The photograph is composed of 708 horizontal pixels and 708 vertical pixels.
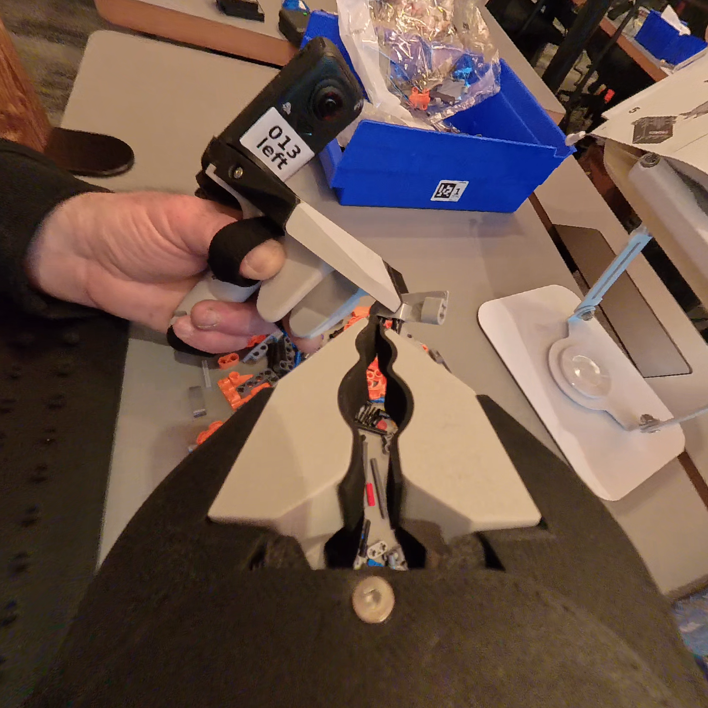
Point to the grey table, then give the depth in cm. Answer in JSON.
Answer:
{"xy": [163, 88], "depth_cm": 43.7}

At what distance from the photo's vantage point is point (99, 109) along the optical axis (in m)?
0.40

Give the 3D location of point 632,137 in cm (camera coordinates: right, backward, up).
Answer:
(21.9, -26.1, 16.9)

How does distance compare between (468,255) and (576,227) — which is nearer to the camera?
(468,255)

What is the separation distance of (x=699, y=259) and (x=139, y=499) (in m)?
0.40

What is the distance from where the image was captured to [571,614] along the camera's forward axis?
0.05m

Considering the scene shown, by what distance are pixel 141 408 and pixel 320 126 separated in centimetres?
22.6

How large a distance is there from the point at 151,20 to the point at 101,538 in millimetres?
602

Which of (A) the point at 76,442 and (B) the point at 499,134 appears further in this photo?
(B) the point at 499,134

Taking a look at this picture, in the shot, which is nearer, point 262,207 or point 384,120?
point 262,207

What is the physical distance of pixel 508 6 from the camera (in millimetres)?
1847

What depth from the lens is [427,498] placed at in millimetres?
67

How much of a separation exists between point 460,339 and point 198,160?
1.111 ft

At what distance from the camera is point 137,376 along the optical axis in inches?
10.51

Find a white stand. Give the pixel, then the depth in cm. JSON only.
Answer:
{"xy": [604, 445], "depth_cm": 32.5}

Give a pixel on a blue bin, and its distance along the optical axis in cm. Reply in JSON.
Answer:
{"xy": [434, 160], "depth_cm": 37.7}

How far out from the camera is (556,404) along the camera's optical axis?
1.103 ft

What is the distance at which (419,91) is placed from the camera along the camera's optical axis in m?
0.46

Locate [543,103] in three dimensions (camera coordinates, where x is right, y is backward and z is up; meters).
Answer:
(0.360, -0.642, 0.473)

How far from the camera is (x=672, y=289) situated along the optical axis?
1.65 m
